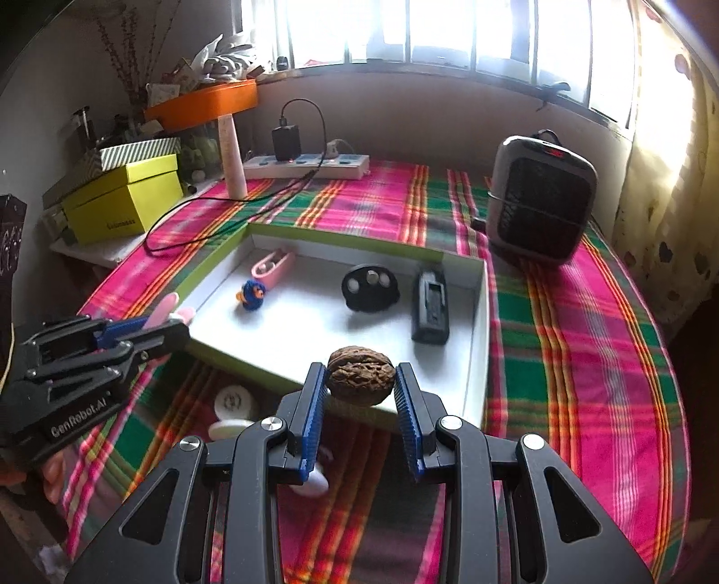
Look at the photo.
Tell me if the walnut at <361, 375> is farther away than the spot at pixel <509, 431>. True or false?
false
Not the pixel distance, the real one: how far is the walnut at <361, 375> from the spot at pixel <367, 363>?
That's roughly 8 millimetres.
What is the depth value of the spot at pixel <393, 384>?
Roughly 112 millimetres from the viewpoint.
Depth estimate for the spot at pixel <248, 457>, please.
It's 62 millimetres away.
